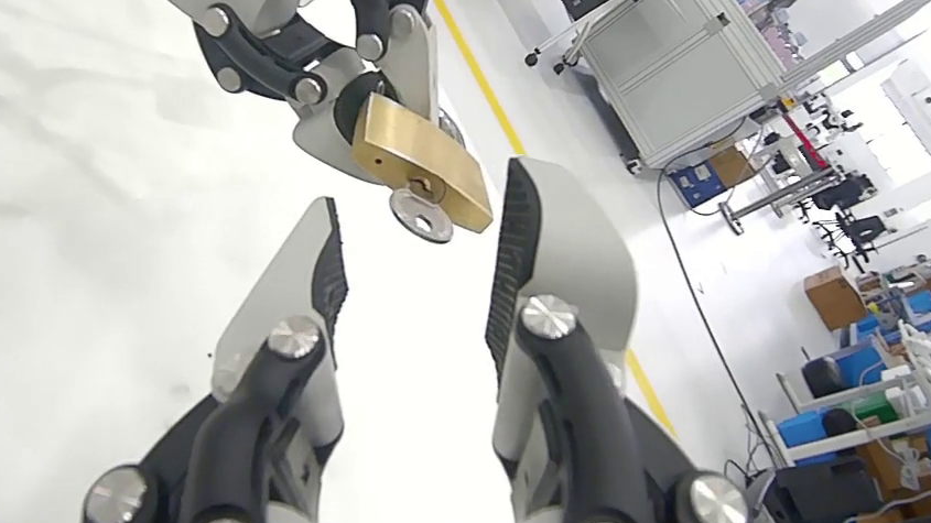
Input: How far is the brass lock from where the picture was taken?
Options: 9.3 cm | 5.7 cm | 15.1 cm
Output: 15.1 cm
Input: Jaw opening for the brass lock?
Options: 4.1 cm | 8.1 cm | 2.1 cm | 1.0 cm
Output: 2.1 cm
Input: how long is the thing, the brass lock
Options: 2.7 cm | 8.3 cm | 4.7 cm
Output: 4.7 cm
